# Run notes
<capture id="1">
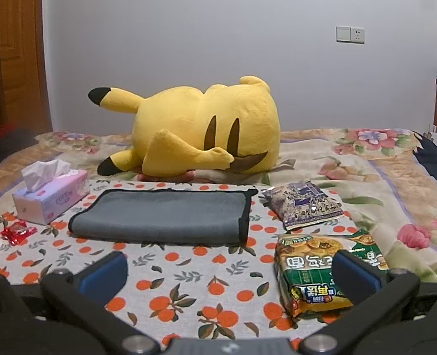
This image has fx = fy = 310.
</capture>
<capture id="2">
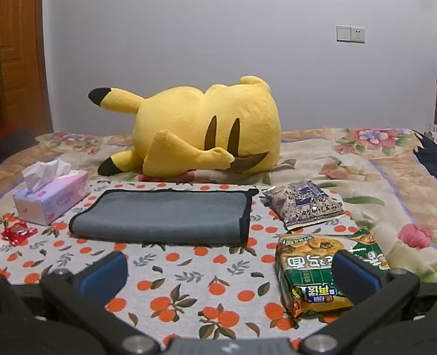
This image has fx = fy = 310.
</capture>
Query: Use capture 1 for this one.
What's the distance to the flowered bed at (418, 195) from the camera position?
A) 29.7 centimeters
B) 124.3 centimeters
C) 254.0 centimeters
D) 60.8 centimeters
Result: D) 60.8 centimeters
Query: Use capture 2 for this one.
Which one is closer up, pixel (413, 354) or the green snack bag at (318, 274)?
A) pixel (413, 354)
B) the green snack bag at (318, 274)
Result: A) pixel (413, 354)
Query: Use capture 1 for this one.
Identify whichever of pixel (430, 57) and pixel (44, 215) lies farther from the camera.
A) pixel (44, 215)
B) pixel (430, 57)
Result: B) pixel (430, 57)
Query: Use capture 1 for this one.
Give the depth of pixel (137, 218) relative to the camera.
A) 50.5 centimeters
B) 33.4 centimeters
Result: A) 50.5 centimeters
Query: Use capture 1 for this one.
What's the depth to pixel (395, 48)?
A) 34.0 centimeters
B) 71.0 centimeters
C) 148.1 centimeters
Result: C) 148.1 centimeters
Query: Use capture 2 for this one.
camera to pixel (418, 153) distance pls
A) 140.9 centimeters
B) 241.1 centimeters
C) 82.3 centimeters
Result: C) 82.3 centimeters
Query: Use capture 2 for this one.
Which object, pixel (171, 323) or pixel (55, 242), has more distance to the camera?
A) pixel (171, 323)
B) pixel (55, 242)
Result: B) pixel (55, 242)
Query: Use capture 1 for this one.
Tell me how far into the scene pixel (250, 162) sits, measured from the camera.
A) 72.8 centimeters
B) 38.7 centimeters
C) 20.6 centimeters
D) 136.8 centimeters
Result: A) 72.8 centimeters
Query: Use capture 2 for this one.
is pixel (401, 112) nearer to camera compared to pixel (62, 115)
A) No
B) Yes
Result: B) Yes
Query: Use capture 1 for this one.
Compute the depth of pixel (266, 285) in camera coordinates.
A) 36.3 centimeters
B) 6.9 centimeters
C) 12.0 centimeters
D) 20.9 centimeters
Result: A) 36.3 centimeters
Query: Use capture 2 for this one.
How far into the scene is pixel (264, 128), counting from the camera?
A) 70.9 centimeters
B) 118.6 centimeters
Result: A) 70.9 centimeters
